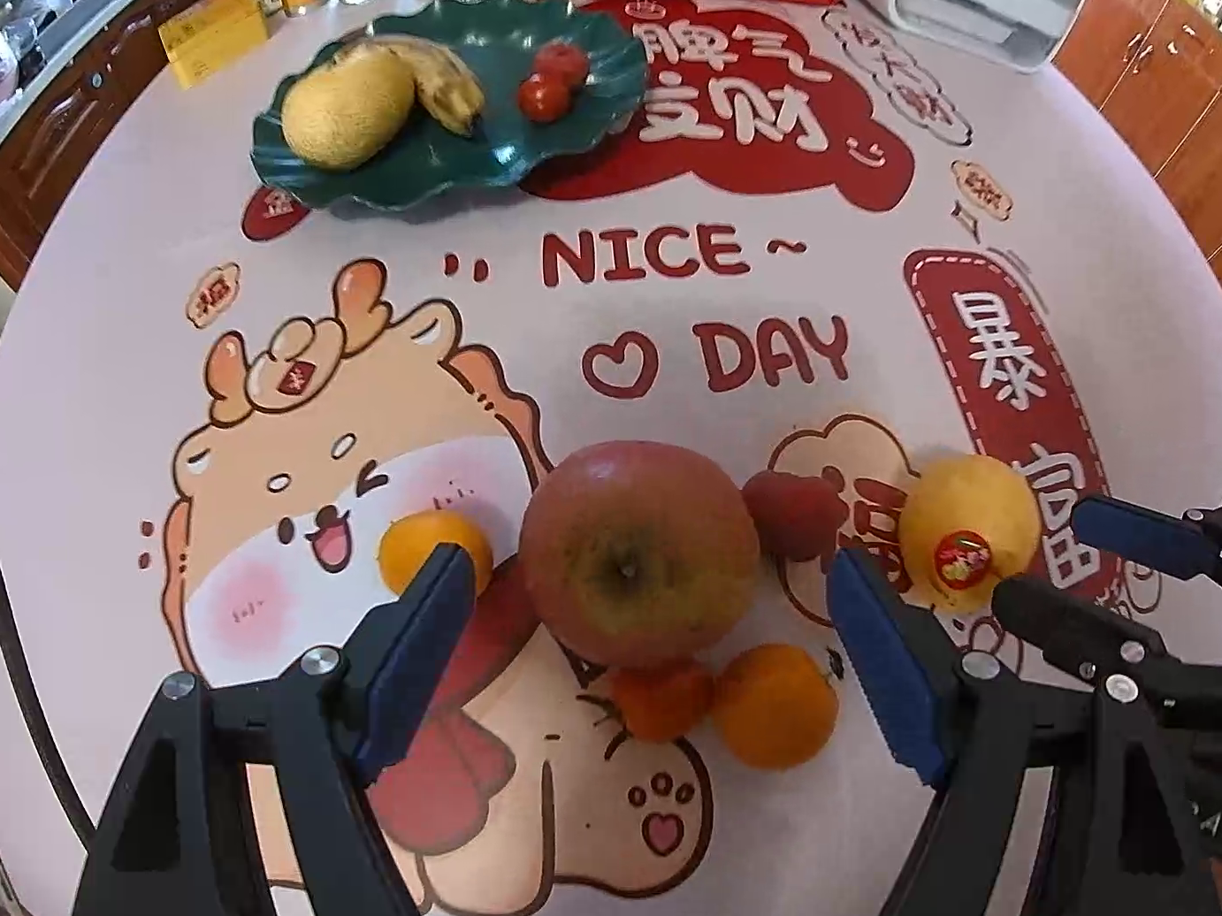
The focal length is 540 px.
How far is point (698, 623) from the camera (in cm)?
12.6
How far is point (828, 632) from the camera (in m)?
0.17
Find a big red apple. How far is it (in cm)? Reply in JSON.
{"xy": [640, 553], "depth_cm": 12.7}
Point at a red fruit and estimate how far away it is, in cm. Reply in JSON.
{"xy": [793, 520], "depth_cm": 16.1}
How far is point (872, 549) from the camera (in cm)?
18.9
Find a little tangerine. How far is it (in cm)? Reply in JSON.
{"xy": [659, 697], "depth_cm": 14.1}
